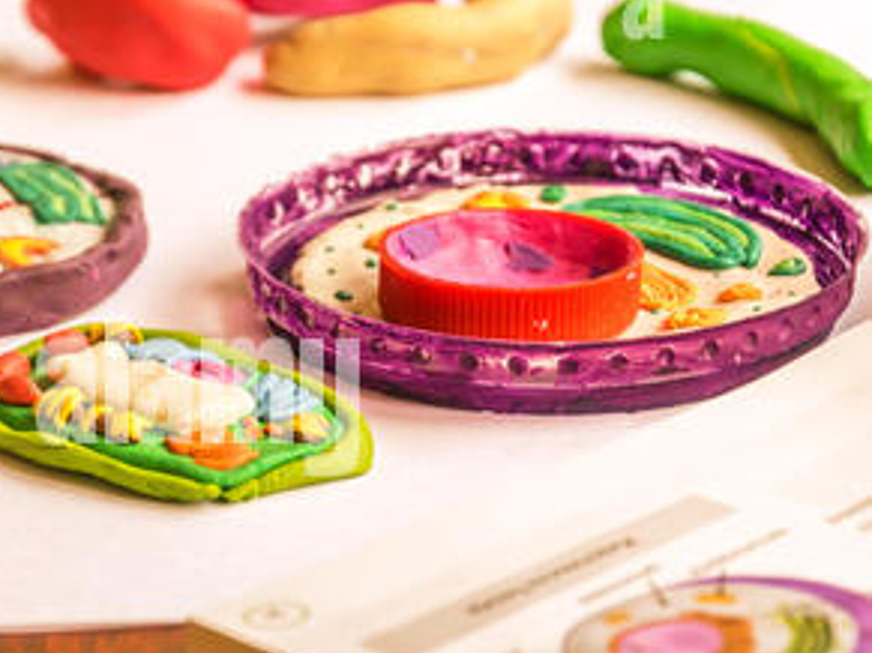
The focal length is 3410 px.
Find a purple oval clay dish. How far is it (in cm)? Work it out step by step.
Location: (552, 363)
Endpoints: (253, 268), (852, 274)
Size in pixels = √((852 − 253)² + (274 − 268)²) = 599 px
Actual size ≈ 7.2 cm
Distance = focal length × actual size / size in pixels = 3410 × 7.2 / 599 = 41.0 cm
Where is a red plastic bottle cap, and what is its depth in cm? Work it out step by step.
Location: (510, 277)
Endpoints: (382, 271), (639, 280)
Size in pixels = √((639 − 382)² + (280 − 271)²) = 257 px
Actual size ≈ 3.0 cm
Distance = focal length × actual size / size in pixels = 3410 × 3.0 / 257 = 39.8 cm
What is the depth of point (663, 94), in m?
0.506
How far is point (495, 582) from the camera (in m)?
0.336
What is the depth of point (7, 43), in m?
0.539
